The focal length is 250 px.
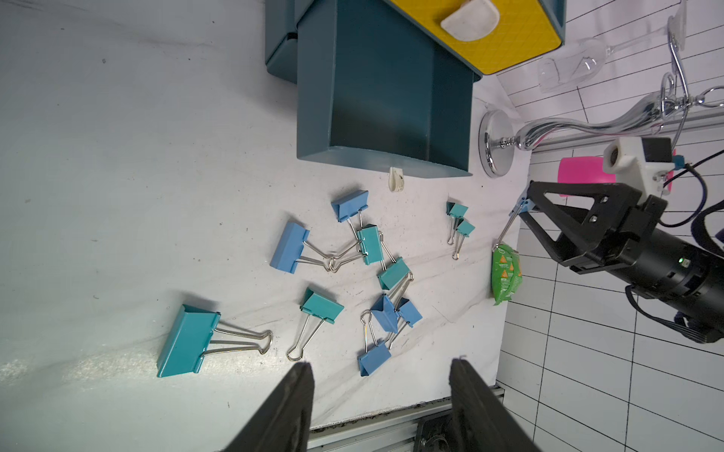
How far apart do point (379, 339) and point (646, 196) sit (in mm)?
349

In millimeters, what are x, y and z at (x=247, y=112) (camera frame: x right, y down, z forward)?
(-131, -111, 262)

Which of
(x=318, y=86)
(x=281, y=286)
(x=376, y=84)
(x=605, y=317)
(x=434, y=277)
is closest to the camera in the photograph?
(x=318, y=86)

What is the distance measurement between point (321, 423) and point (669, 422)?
72.1 cm

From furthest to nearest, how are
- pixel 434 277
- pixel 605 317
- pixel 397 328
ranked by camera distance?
1. pixel 605 317
2. pixel 434 277
3. pixel 397 328

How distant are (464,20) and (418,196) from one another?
27.9 centimetres

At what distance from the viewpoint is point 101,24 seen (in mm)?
193

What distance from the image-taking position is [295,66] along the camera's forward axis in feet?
0.832

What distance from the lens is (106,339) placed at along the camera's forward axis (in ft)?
0.665

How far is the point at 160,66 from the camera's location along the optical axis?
0.709 feet

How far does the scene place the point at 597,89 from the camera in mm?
622

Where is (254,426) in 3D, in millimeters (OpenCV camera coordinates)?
(-29, 45, 61)

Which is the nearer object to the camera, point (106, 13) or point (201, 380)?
point (106, 13)

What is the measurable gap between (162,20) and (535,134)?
2.052 ft

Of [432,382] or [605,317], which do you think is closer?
[432,382]

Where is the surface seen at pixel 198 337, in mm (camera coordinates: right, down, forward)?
(-159, 94, 229)

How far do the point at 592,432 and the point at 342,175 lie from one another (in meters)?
0.808

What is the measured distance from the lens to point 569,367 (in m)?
0.663

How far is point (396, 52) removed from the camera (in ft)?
0.917

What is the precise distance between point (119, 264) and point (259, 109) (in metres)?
0.180

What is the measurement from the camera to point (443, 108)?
0.313 m

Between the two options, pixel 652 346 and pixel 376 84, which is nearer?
pixel 376 84

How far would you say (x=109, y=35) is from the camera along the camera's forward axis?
0.644ft
